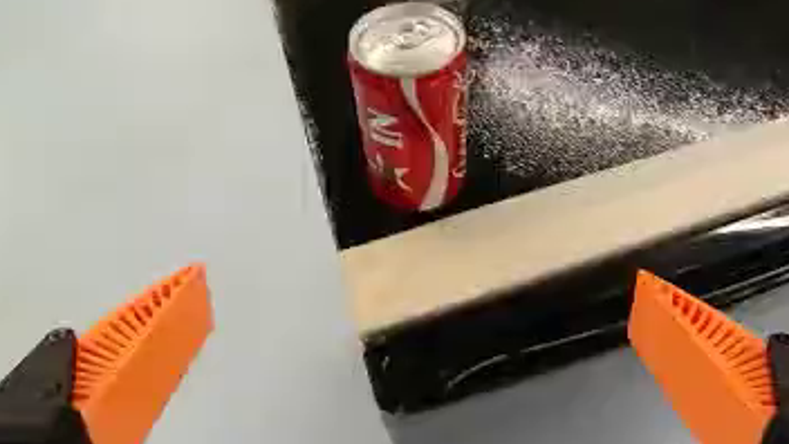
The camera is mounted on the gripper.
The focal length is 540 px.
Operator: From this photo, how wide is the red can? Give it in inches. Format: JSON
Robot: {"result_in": 2.2}
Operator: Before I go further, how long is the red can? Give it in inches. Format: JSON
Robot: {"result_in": 4.5}
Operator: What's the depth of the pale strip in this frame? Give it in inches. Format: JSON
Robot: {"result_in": 12.1}
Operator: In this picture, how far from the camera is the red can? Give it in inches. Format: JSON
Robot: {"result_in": 10.5}
